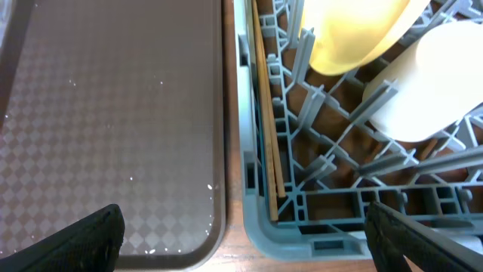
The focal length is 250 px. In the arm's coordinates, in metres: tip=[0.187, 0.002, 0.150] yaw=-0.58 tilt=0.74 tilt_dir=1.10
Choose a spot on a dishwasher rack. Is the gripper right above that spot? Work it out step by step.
Dishwasher rack: pixel (324, 243)
Where the gripper would land: (250, 219)
Offset right in the image ≈ 0.046 m
Offset up in the image ≈ -0.014 m
Image right, in the arm's axes = (cos(yaw), sin(yaw)) = (cos(-0.58), sin(-0.58)) = (0.836, -0.548)
Image up, in the arm's axes = (-sin(yaw), cos(yaw)) = (0.548, 0.836)
Move = offset right × image right + offset up × image up = 0.046 × (0.836, -0.548) + (-0.014) × (0.548, 0.836) = (0.031, -0.037) m
Target = tip + move = (0.187, 0.002) + (0.031, -0.037) = (0.218, -0.035) m
Distance to move = √(0.031² + (-0.037)²) = 0.048 m
Lined up (within 0.02 m)? 0.048 ≥ 0.02, so no
